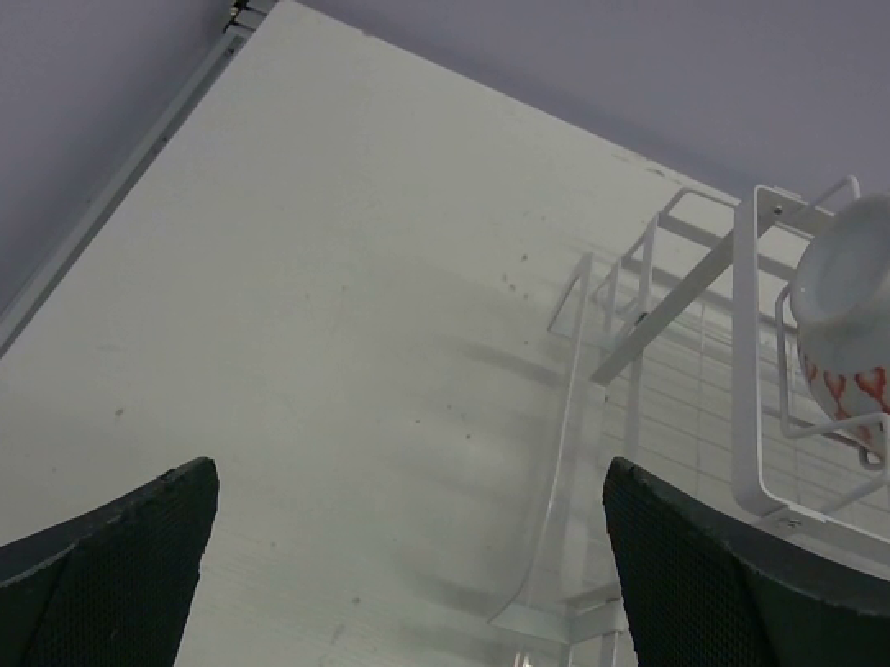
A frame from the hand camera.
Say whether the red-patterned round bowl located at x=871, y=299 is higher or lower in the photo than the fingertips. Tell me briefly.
In the photo, the red-patterned round bowl located at x=871, y=299 appears higher than the fingertips.

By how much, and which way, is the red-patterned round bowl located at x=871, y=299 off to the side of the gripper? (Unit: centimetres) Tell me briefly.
Looks like 14.7 centimetres right.

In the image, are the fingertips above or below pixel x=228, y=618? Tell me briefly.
The fingertips appear above pixel x=228, y=618 in the image.

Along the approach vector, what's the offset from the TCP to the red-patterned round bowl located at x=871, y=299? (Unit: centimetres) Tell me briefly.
7.7 centimetres forward.

